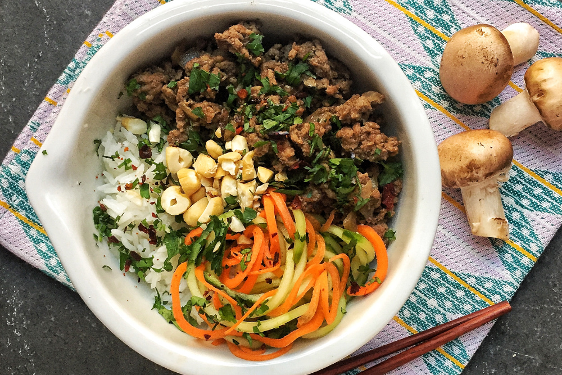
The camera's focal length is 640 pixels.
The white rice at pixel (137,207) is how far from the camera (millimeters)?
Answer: Depth: 299 millimeters.
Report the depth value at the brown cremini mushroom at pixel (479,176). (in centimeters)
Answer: It's 31.9 centimeters away.
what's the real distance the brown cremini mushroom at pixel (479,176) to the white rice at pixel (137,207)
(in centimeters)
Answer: Roughly 16.6 centimeters in a straight line.
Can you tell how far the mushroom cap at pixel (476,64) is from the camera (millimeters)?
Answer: Roughly 319 millimeters.
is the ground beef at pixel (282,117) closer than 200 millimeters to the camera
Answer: no
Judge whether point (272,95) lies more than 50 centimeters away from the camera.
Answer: no
